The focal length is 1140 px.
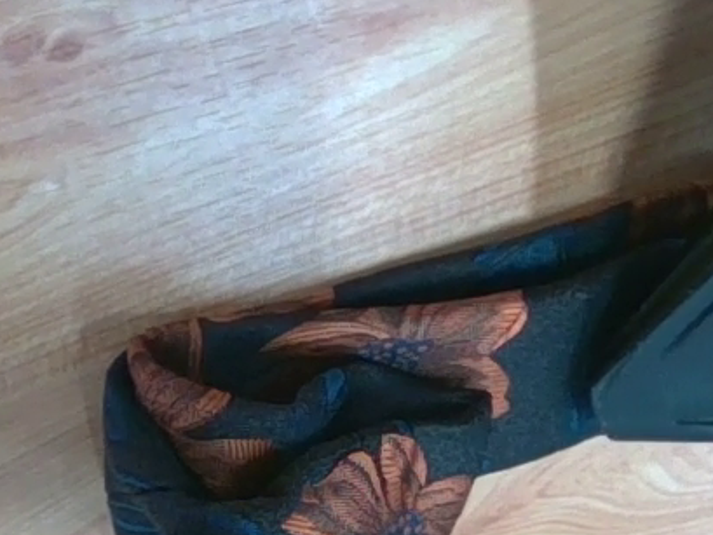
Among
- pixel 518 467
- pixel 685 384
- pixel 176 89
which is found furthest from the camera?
pixel 518 467

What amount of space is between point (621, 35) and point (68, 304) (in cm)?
8.4

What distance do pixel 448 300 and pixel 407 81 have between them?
33 mm

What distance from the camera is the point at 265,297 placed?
15.6 centimetres

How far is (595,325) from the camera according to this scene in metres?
0.172

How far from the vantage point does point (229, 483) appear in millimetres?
143

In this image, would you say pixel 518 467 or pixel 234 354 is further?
pixel 518 467

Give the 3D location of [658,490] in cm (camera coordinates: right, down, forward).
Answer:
(5.4, 4.1, 21.0)

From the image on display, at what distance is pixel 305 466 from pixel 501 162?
0.171 ft

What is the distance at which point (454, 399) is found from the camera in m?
0.160

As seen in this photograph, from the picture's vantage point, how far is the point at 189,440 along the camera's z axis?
0.466 feet

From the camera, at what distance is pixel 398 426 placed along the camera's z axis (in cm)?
15.1

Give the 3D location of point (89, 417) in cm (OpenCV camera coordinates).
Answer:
(-3.7, 2.1, 15.2)

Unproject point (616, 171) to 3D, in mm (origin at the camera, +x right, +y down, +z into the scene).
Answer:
(37, -13, 174)

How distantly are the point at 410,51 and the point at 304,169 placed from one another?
0.020m

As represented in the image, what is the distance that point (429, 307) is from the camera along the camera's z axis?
16.1 centimetres

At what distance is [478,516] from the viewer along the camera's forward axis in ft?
0.632

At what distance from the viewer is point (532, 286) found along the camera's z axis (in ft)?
0.556

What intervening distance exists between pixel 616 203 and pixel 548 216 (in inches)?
0.46

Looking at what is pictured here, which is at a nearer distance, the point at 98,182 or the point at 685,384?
the point at 98,182

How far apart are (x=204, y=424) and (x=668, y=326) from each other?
6.3 centimetres

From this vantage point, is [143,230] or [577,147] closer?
[143,230]

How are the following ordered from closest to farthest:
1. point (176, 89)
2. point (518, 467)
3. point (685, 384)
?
1. point (176, 89)
2. point (685, 384)
3. point (518, 467)
